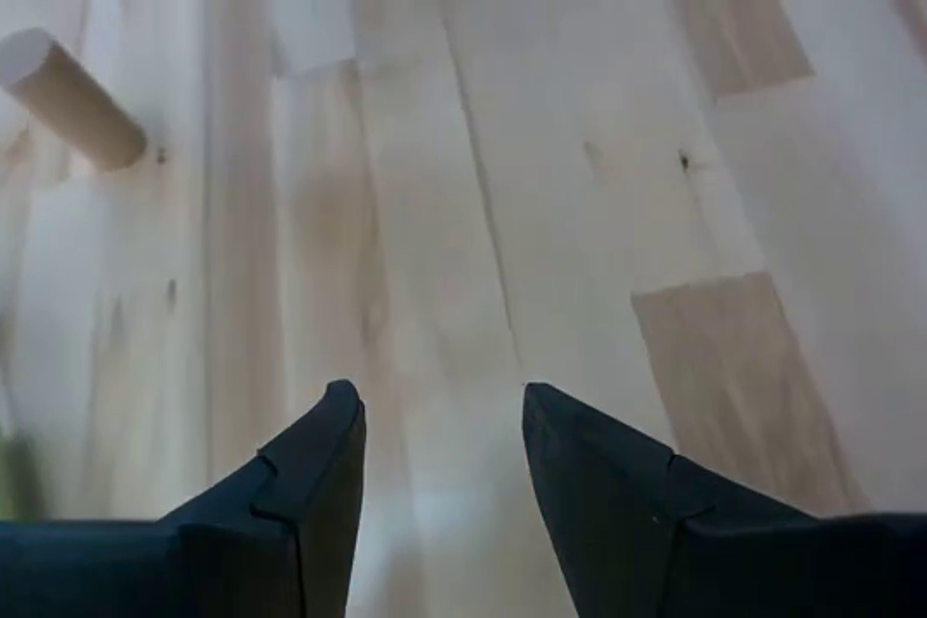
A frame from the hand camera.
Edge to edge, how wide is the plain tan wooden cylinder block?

~28 mm

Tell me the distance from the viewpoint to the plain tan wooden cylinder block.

~220 mm

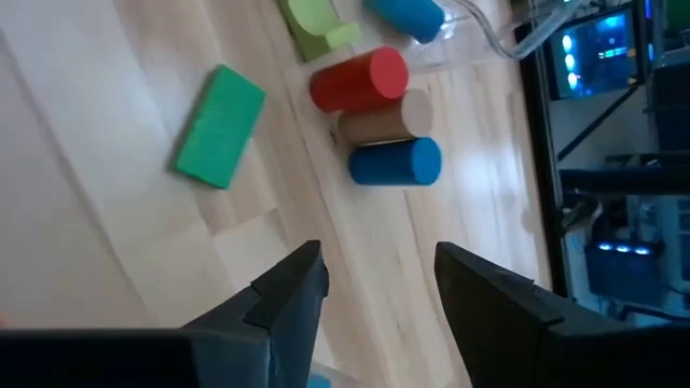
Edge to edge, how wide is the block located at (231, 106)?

~29 mm

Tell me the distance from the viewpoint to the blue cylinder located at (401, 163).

~219 mm

